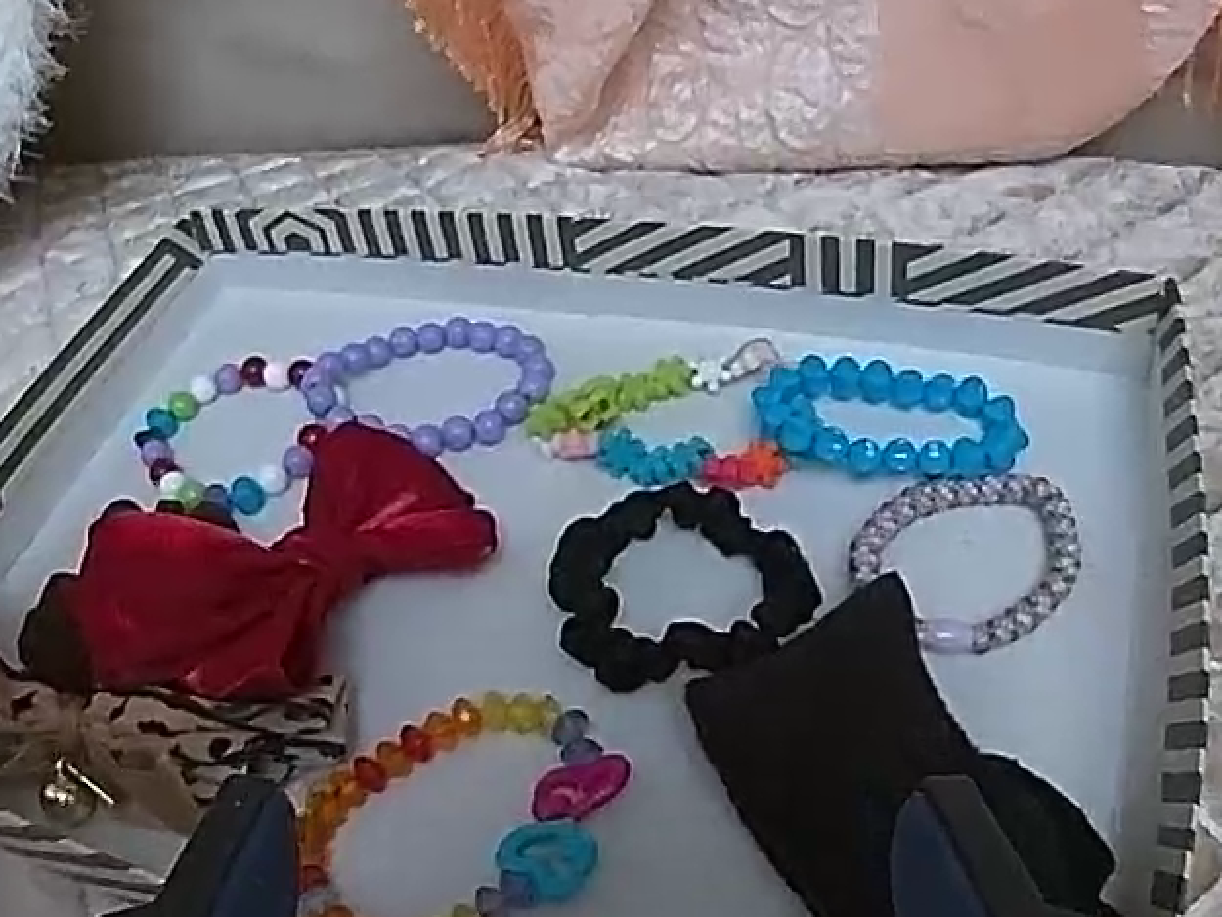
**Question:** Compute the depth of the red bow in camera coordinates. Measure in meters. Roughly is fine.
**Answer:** 0.28 m

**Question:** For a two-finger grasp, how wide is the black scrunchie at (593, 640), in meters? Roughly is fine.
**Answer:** 0.06 m

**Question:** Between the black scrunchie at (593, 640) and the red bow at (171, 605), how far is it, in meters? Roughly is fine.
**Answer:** 0.10 m

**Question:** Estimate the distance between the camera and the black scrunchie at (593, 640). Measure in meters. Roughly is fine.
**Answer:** 0.28 m

